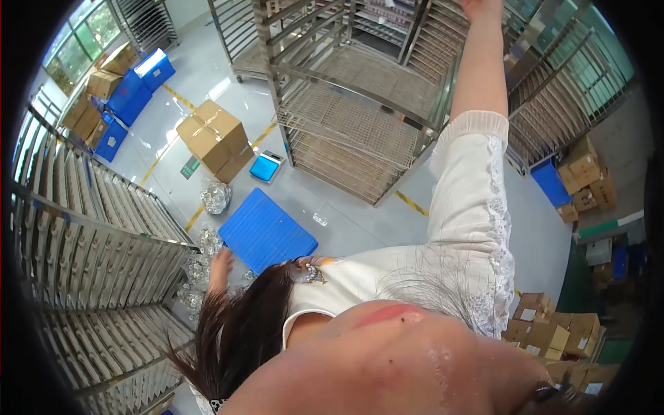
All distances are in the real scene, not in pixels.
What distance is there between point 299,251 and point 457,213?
1026 millimetres

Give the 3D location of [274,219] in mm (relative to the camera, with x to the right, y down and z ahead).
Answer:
(-346, 80, 1150)

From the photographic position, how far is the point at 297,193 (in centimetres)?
140.9

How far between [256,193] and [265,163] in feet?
1.01

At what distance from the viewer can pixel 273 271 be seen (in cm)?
29.4

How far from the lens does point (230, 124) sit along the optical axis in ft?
3.48

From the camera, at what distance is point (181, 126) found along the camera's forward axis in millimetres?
1026

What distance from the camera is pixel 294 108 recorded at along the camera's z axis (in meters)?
0.79

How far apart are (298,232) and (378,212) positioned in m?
0.52

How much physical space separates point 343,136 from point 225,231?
865 mm

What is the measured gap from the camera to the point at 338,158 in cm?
113.9

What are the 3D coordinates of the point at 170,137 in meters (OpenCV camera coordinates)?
(-2.093, -0.848, 1.964)

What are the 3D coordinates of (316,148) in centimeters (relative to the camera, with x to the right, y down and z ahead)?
(-11.9, -31.6, 117.1)

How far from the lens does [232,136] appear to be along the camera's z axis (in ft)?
3.64

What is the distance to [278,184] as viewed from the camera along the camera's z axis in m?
1.41

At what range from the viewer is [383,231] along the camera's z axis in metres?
1.35
